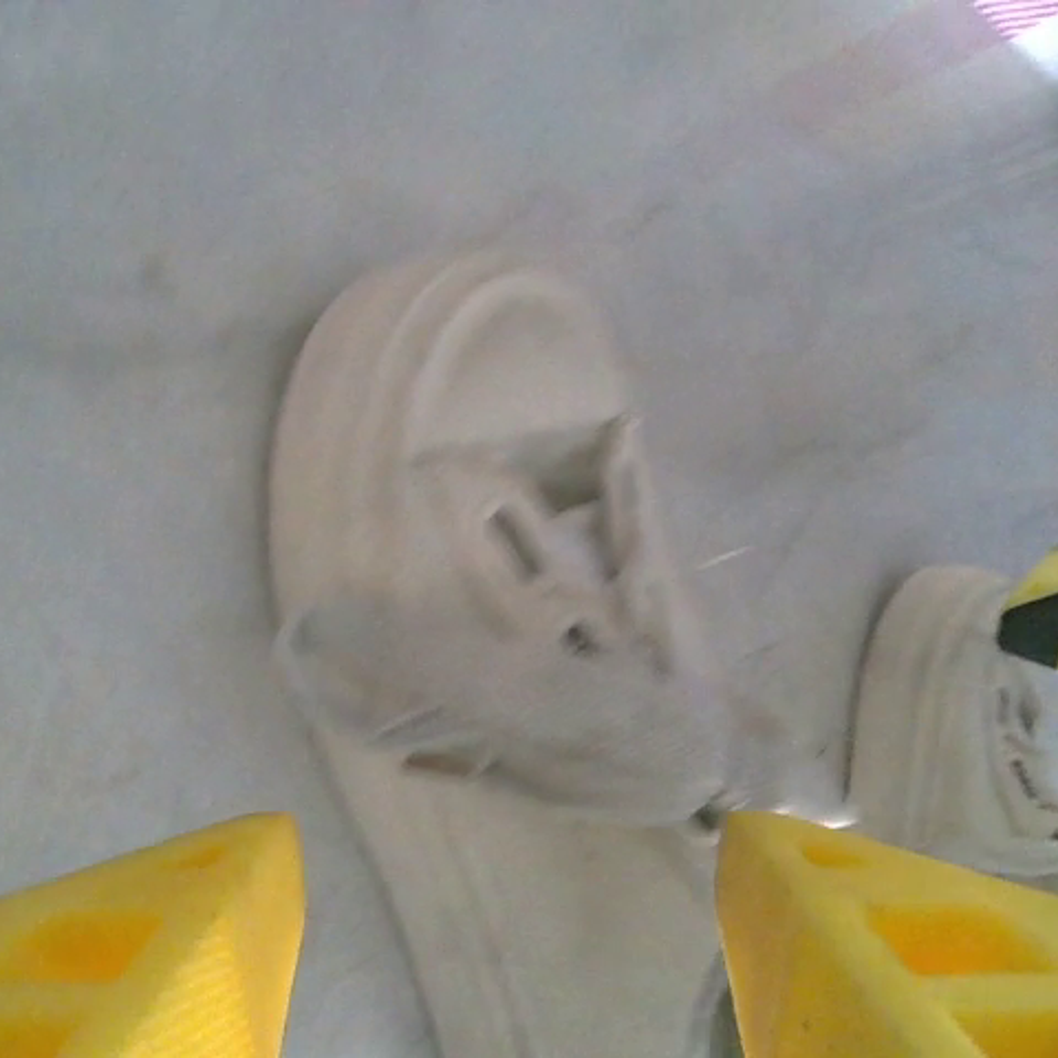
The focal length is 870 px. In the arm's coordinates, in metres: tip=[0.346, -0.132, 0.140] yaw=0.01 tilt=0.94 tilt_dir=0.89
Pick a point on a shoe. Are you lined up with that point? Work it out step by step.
Shoe: pixel (948, 783)
Spot straight below the gripper: (131, 793)
Offset right in the picture ≈ 0.289 m
Offset up in the picture ≈ -0.011 m
Picture right, in the arm's axes = (cos(yaw), sin(yaw)) = (cos(0.01), sin(0.01)) = (1.000, 0.010)
Picture up, in the arm's axes = (-sin(yaw), cos(yaw)) = (-0.010, 1.000)
Move = offset right · picture right + offset up · picture up = 0.289 · (1.000, 0.010) + (-0.011) · (-0.010, 1.000) = (0.289, -0.008) m
New position = tip + move = (0.346, -0.132) + (0.289, -0.008) = (0.635, -0.140) m
Length of the move = √(0.289² + (-0.008)²) = 0.289 m
Lined up (within 0.02 m)? 0.289 ≥ 0.02, so no
